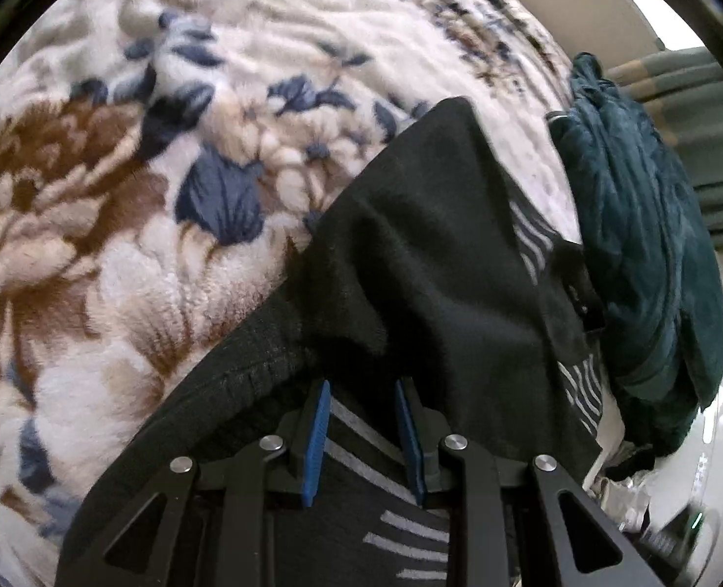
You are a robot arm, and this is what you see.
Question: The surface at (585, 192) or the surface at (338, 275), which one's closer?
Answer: the surface at (338, 275)

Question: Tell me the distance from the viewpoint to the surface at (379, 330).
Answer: 133 mm

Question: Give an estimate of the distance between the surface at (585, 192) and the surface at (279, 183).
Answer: 415 mm

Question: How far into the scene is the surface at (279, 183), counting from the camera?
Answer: 129 mm

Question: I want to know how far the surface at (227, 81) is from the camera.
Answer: 114 mm

